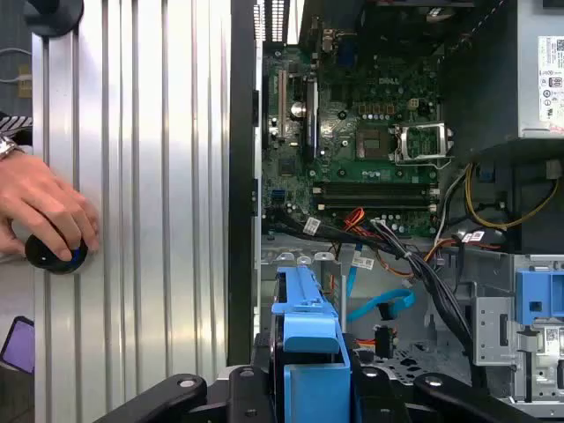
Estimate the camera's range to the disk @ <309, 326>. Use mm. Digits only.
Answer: 114
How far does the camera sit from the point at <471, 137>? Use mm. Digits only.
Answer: 390
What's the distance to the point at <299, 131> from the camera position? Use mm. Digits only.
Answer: 448
